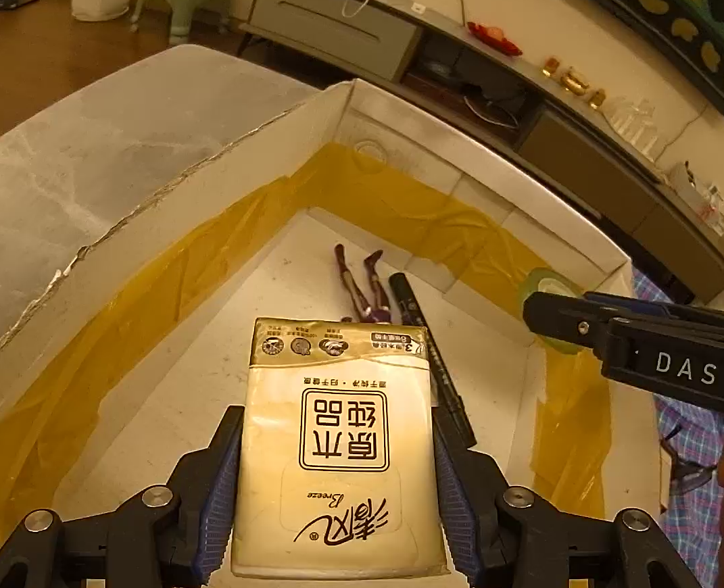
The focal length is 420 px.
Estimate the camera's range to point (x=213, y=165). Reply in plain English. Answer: Relative to the camera, point (x=213, y=165) sits at a depth of 14.3 cm.
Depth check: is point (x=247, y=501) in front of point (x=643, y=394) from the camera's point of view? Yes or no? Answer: yes
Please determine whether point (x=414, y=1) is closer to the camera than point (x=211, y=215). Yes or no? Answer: no
